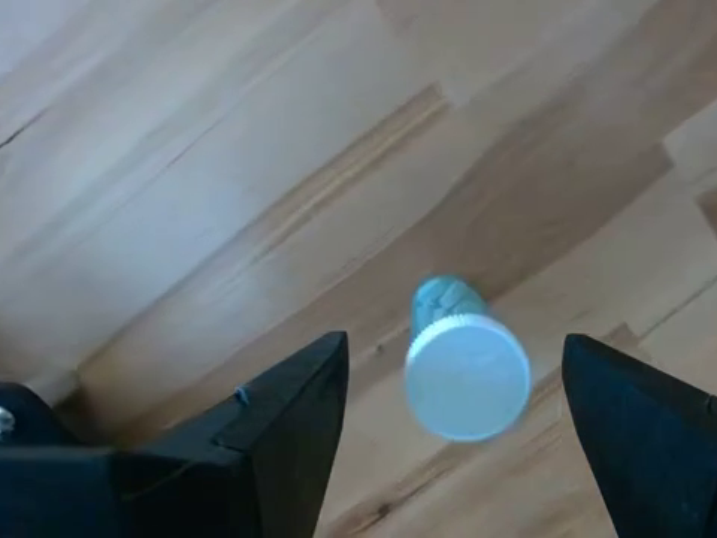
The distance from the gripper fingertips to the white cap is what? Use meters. 0.012 m
